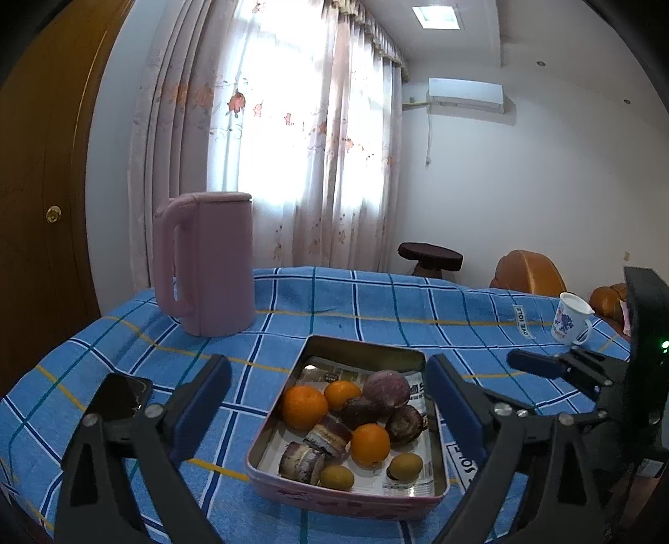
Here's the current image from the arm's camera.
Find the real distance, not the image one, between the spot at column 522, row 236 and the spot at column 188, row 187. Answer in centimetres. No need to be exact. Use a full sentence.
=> From the spot at column 522, row 236 to the spot at column 188, row 187 it is 272 centimetres.
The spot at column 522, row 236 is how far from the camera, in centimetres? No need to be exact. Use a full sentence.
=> The spot at column 522, row 236 appears at a camera distance of 196 centimetres.
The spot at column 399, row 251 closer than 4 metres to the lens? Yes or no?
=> yes
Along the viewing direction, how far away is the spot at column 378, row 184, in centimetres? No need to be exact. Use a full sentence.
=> Looking through the camera, the spot at column 378, row 184 is about 212 centimetres away.
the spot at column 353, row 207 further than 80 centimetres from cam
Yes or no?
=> yes
